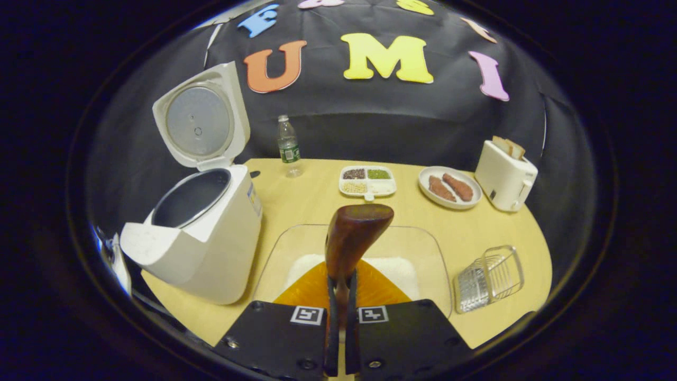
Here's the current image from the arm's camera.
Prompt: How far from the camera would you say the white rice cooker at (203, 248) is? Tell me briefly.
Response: Around 13.3 centimetres.

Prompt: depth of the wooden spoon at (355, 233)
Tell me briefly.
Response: The depth is 8.3 centimetres.

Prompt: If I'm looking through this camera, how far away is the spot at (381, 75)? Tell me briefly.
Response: The spot at (381, 75) sits about 48.7 centimetres away.

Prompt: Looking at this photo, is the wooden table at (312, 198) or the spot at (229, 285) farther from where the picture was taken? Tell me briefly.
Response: the wooden table at (312, 198)

